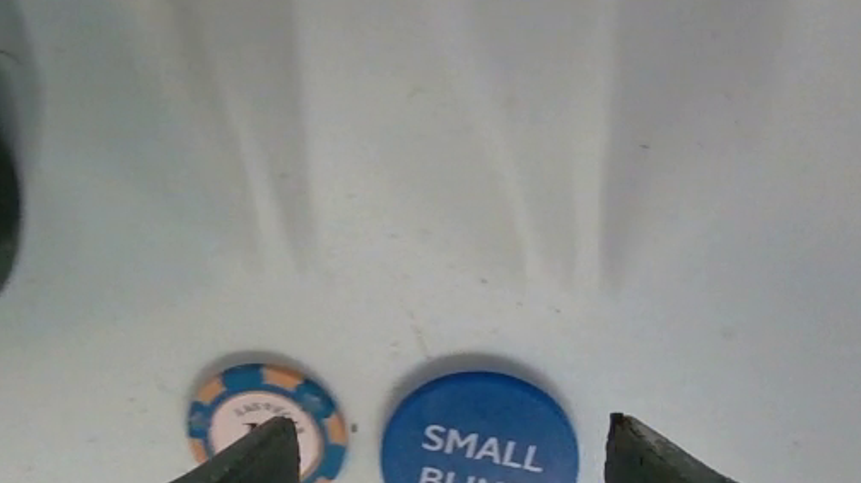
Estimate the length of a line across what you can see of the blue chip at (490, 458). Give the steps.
Real span ~ 4.8 cm
Opposite edges: (381, 458), (578, 458)
Span in pixels = 578 - 381 = 197 px
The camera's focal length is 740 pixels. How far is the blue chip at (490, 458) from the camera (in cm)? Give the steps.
Distance = focal length * real span / span in pixels = 740 * 4.8 / 197 = 18.0 cm
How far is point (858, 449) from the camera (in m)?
0.175
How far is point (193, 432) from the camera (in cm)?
18.2
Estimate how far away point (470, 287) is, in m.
0.164
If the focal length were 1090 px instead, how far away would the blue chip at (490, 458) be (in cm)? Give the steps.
Distance = focal length * real span / span in pixels = 1090 * 4.8 / 197 = 26.6 cm
